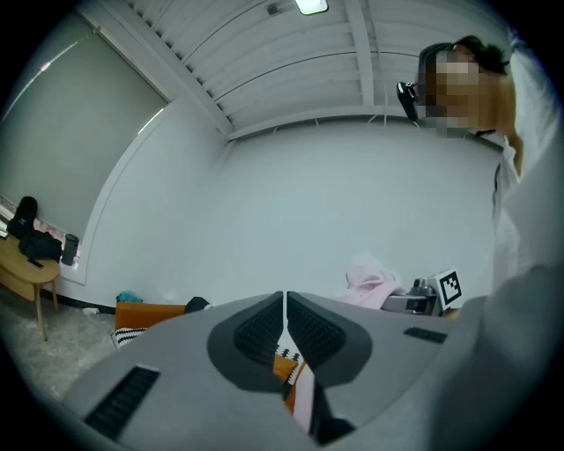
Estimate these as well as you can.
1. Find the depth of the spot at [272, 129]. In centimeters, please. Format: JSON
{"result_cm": 157.8}
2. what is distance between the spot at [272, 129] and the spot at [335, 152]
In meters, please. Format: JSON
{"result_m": 1.043}
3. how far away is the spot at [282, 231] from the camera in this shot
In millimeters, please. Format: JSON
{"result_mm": 939}
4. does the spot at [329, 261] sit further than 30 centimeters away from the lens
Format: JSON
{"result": true}
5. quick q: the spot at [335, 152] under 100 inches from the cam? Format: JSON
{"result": true}
